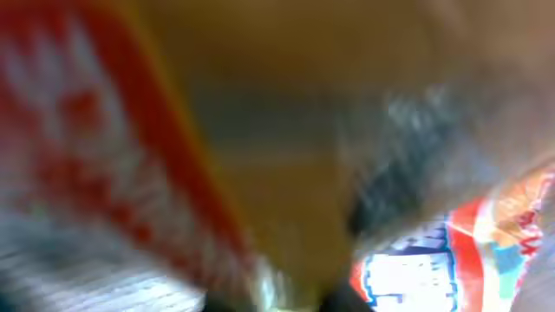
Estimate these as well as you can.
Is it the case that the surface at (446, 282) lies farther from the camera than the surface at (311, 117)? Yes
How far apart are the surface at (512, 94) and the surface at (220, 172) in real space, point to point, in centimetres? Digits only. 11.5
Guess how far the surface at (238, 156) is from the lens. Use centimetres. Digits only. 8.7
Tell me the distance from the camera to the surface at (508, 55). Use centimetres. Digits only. 10.4
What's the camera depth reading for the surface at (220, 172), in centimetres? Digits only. 8.7
